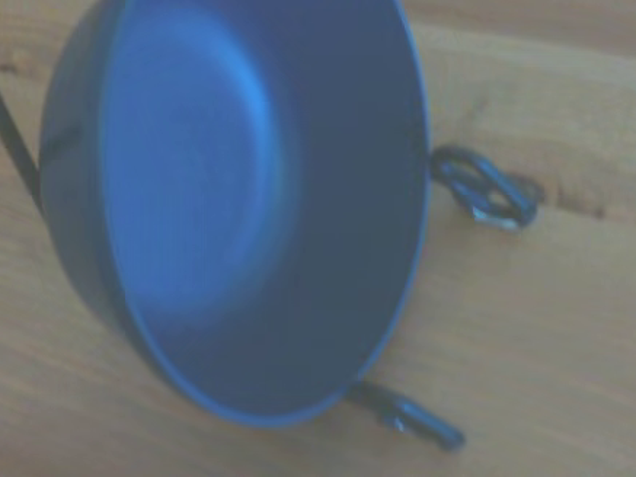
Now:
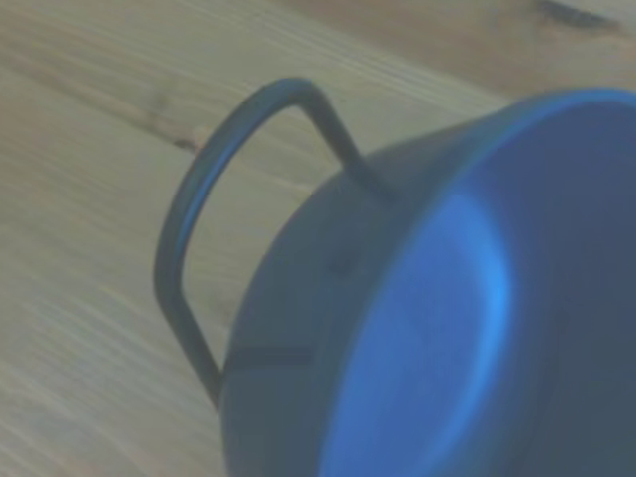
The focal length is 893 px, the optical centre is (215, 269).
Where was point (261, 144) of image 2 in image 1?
hidden
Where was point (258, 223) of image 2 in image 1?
hidden
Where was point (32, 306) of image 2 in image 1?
out of view
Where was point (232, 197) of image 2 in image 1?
hidden
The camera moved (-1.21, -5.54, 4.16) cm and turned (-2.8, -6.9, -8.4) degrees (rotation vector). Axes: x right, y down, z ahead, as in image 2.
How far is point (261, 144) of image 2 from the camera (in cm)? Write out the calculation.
Same point in image 1: hidden, so can't triangulate
Estimated depth ≈ 29.0 cm
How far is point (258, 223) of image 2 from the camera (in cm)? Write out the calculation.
Same point in image 1: hidden, so can't triangulate
Estimated depth ≈ 28.1 cm
